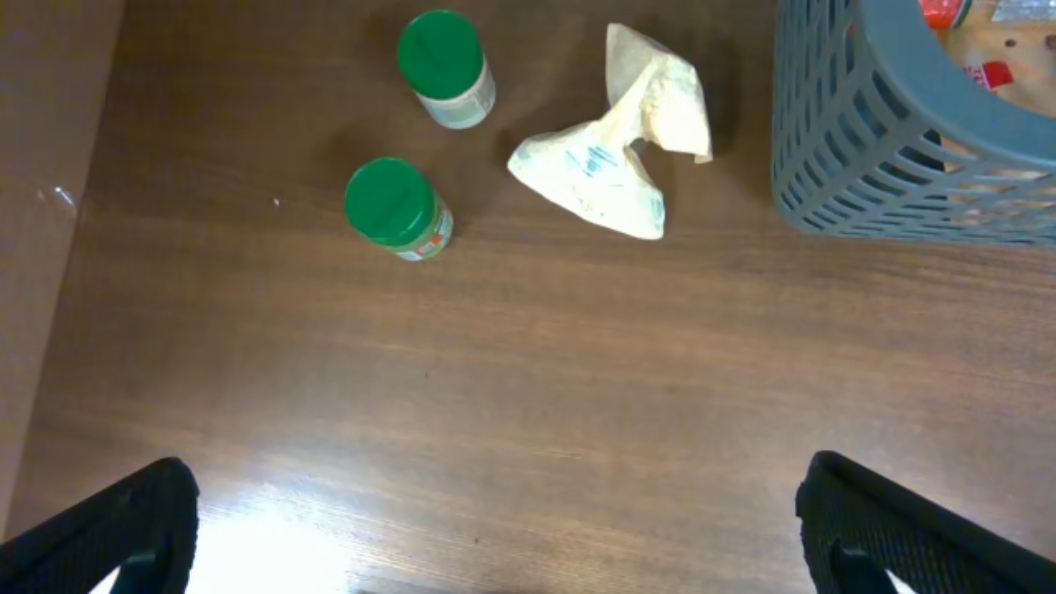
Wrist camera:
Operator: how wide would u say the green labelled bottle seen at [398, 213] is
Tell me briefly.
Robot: Close to 2.5in.
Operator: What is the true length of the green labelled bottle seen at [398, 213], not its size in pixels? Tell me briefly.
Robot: Around 3.6in long.
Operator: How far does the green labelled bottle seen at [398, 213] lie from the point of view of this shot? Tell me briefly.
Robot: Looks like 16.1in.
